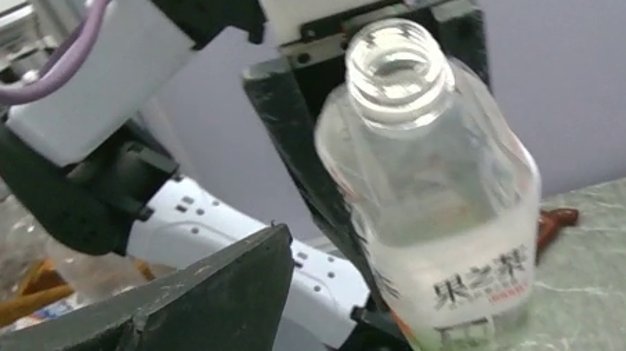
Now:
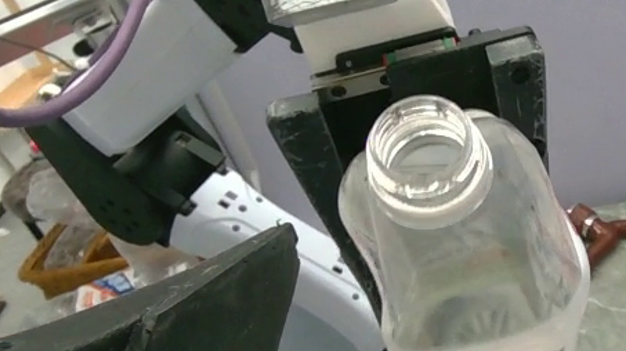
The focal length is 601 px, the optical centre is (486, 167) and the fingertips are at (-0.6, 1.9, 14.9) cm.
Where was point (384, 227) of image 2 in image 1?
[365, 144]
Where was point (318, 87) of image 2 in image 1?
[286, 54]
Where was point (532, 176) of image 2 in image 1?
[485, 102]
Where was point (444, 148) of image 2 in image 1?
[410, 70]
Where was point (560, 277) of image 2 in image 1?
[512, 175]
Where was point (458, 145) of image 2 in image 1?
[423, 63]
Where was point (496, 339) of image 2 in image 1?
[465, 231]
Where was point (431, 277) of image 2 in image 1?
[406, 185]
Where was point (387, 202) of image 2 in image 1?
[369, 108]
